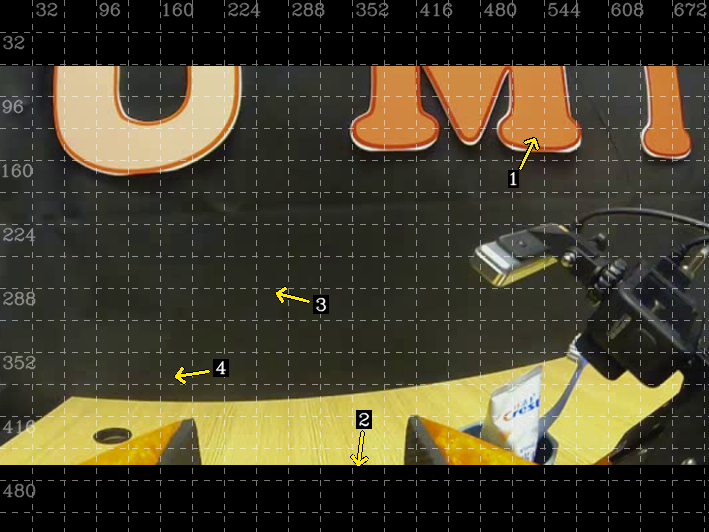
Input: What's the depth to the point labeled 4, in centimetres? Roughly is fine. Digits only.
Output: 57
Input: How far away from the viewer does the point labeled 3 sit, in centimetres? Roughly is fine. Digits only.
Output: 56
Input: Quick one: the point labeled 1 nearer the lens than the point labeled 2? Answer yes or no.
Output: no
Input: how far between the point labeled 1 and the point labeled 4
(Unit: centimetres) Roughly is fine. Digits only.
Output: 66
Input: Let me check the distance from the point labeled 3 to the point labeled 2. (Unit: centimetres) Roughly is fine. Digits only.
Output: 28
